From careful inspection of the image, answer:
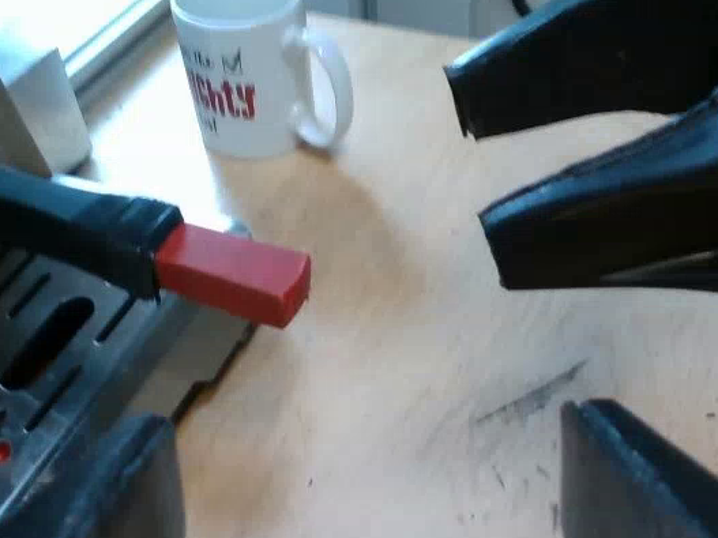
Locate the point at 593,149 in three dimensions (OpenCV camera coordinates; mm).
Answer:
(152, -78, 542)

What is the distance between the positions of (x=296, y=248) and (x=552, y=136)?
0.635ft

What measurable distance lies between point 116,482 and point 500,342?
350 mm

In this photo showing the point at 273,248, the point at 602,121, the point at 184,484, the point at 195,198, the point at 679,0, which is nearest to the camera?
the point at 679,0

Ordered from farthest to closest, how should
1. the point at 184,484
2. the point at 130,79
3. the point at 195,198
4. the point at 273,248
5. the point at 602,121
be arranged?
the point at 130,79 → the point at 602,121 → the point at 195,198 → the point at 184,484 → the point at 273,248

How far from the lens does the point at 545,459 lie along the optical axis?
0.378 m

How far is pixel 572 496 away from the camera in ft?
0.377

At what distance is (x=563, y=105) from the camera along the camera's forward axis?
0.752 ft

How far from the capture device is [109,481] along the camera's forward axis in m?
0.093

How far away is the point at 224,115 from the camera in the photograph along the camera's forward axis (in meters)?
0.527

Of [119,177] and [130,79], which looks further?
[130,79]

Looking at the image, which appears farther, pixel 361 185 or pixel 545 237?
pixel 361 185

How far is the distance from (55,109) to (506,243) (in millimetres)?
406

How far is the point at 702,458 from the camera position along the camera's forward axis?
0.375 meters

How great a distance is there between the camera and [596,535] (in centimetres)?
10.5

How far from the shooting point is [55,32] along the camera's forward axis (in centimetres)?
68.4

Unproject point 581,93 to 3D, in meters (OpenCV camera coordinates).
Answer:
(0.060, -0.048, 0.227)

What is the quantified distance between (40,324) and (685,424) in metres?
0.300

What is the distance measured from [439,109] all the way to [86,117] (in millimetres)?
251

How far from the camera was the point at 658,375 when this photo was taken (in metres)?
0.410

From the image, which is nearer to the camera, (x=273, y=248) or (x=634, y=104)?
(x=634, y=104)

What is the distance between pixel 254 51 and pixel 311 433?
23.5 centimetres

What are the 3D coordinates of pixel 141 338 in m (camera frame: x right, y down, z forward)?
(-0.096, 0.031, 0.364)
